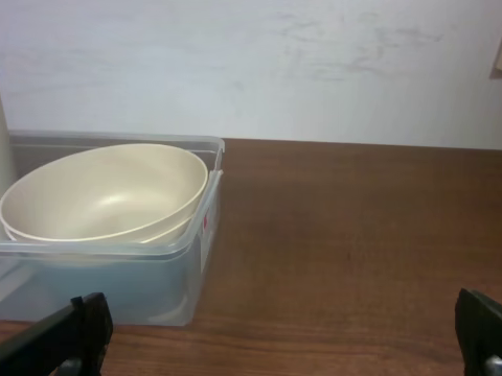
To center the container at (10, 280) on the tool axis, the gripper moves 19.1 centimetres left and 9.1 centimetres down.
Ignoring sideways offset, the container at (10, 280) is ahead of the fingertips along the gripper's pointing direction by 11.9 centimetres.
